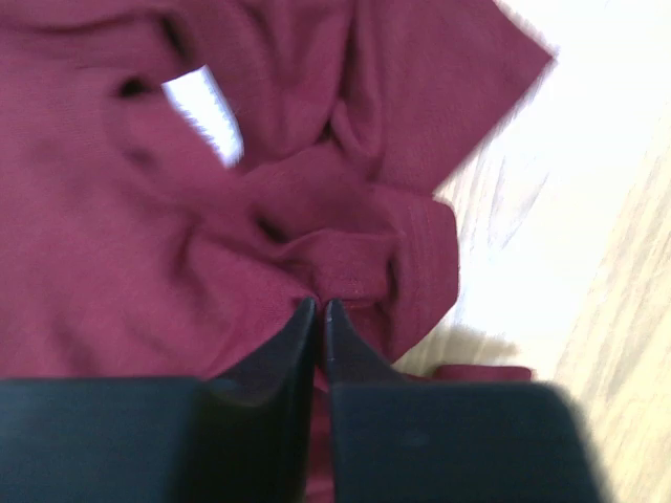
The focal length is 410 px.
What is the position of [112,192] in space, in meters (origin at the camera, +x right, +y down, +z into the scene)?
(-0.103, -0.030, 0.186)

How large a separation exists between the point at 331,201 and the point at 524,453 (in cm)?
15.9

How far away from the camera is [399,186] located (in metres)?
0.184

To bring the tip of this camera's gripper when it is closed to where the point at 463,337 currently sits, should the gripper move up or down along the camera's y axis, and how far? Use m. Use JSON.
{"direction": "down", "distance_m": 0.024}

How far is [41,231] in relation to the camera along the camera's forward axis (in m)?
0.193

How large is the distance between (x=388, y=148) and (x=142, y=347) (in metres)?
0.150

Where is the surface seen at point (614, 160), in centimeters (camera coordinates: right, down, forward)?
(12.2, -4.3, 17.9)

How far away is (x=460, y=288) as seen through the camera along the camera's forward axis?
19.9cm

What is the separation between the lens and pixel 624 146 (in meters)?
0.177

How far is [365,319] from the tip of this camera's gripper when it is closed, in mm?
43

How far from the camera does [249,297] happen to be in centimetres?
18.2

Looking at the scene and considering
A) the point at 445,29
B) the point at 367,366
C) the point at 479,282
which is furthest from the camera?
the point at 479,282

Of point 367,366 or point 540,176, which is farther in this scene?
point 540,176

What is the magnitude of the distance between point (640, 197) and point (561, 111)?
5.2 cm

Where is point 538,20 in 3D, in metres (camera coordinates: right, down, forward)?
(0.085, -0.101, 0.172)

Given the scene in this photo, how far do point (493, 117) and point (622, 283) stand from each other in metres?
0.098

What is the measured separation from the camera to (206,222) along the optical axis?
0.620 feet

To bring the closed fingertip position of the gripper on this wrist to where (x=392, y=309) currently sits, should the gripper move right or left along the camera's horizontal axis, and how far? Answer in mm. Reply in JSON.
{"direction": "right", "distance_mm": 30}

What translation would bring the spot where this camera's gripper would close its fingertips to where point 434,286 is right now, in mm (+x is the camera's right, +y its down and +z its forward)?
(50, -3, 38)

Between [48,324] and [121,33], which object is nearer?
[121,33]

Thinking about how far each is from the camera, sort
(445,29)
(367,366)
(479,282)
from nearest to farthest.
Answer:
(367,366)
(445,29)
(479,282)

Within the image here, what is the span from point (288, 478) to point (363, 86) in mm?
155

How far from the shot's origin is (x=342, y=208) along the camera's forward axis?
183mm

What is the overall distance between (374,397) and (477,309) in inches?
7.07

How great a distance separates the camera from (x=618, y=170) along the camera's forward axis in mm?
180

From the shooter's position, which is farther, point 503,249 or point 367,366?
point 503,249

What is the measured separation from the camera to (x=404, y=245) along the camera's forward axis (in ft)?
0.595
